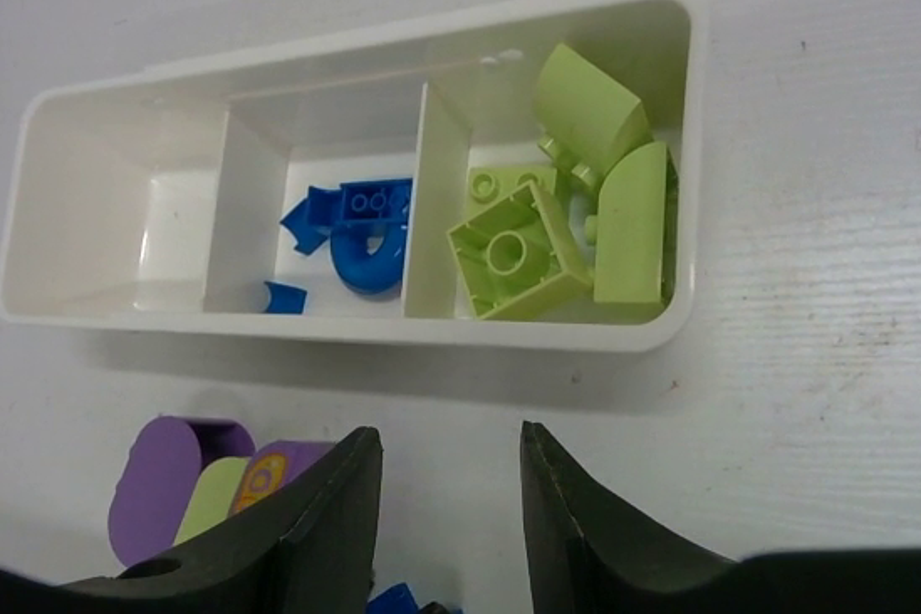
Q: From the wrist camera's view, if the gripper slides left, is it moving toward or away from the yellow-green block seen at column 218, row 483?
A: toward
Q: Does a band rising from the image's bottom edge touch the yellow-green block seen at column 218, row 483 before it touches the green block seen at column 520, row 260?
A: yes
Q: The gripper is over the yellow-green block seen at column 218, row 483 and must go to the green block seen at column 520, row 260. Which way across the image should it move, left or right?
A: right
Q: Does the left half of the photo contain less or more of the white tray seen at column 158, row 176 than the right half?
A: more
